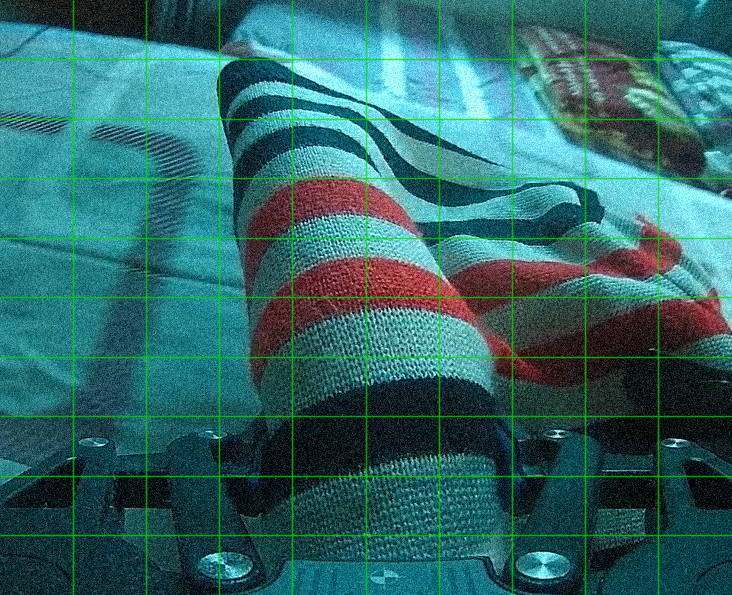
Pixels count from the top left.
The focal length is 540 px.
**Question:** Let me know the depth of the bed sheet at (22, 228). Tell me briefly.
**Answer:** Approximately 269 mm.

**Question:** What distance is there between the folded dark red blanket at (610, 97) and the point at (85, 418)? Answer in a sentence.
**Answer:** They're about 1381 mm apart.

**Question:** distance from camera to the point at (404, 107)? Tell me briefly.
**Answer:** 475 mm or so.

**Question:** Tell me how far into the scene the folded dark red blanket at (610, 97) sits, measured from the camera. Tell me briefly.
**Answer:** Close to 1224 mm.

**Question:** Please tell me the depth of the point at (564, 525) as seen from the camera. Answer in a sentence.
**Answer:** I'd say 71 mm.

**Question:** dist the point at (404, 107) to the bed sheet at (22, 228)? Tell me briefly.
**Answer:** Roughly 341 mm in a straight line.

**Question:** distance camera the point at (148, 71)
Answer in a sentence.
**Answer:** It's about 408 mm away.

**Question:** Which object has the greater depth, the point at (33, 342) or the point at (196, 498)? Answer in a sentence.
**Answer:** The point at (33, 342) is further.

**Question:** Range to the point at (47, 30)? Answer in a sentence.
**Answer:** Its depth is about 422 mm.

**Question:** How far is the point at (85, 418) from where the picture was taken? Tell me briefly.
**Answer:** Approximately 214 mm.

